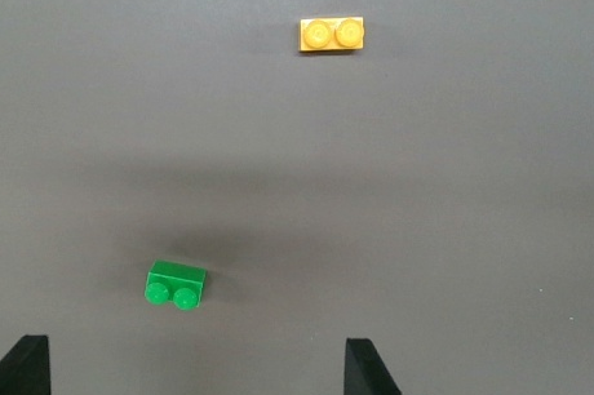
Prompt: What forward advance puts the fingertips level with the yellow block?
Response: ~34 cm

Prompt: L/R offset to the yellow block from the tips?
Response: 10 cm to the right

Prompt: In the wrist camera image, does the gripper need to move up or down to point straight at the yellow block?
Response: up

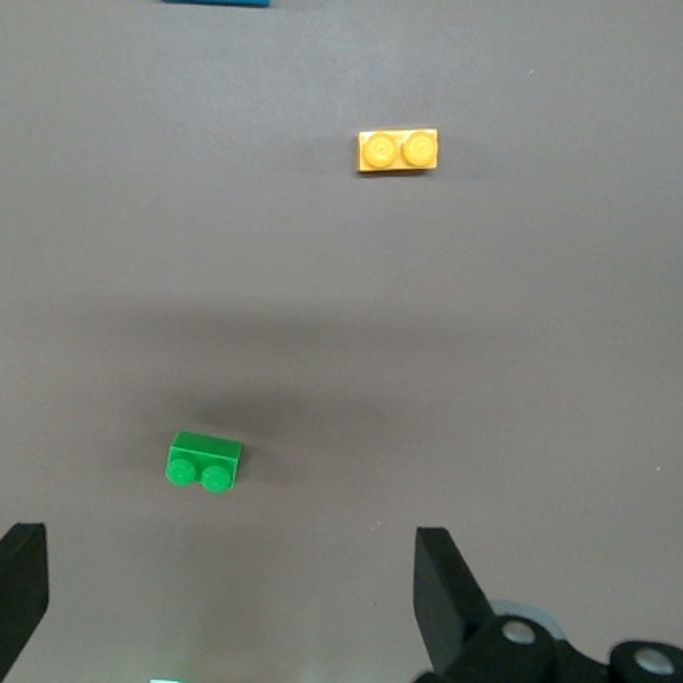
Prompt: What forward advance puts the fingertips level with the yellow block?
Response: ~34 cm

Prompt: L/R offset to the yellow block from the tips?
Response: 11 cm to the right

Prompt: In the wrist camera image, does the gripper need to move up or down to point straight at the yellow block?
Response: up

